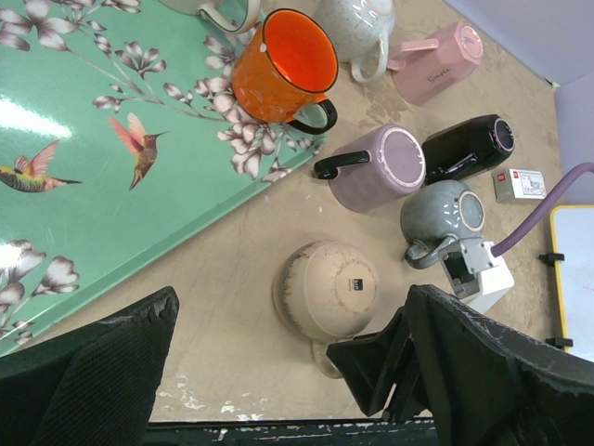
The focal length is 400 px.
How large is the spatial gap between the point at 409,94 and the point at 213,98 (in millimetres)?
313

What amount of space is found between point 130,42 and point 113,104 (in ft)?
0.225

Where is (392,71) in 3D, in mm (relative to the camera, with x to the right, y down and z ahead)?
(144, -228, 594)

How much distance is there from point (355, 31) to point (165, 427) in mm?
465

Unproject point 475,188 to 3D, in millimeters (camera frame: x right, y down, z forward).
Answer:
(302, -59, 654)

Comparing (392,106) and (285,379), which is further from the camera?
(392,106)

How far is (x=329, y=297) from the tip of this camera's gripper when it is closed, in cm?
21.2

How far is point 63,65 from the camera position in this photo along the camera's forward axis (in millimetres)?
356

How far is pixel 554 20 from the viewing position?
76.8 cm

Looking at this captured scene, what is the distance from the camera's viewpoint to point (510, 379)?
78mm

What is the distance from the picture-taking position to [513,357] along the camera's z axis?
7.9 centimetres

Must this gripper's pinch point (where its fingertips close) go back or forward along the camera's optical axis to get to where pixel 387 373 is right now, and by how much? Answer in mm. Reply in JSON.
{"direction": "forward", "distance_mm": 159}

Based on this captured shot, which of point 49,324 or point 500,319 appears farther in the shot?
point 500,319

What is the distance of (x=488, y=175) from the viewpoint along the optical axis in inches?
26.92

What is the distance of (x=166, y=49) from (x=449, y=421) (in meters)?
0.414

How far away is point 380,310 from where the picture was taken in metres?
0.493

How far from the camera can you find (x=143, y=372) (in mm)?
122

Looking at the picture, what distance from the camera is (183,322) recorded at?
37.0cm

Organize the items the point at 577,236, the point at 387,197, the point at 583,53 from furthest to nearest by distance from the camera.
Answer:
1. the point at 583,53
2. the point at 577,236
3. the point at 387,197

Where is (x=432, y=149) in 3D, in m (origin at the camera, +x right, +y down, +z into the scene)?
(0.201, -0.109, 0.579)

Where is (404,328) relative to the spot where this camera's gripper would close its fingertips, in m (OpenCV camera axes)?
(0.078, 0.052, 0.142)

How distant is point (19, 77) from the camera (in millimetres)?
337

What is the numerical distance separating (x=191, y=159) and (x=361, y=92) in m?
0.274

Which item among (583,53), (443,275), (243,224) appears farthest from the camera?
(583,53)

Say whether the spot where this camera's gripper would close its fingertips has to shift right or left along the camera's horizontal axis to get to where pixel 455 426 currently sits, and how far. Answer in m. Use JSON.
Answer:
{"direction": "right", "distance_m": 0.044}

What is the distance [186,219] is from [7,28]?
0.686 feet
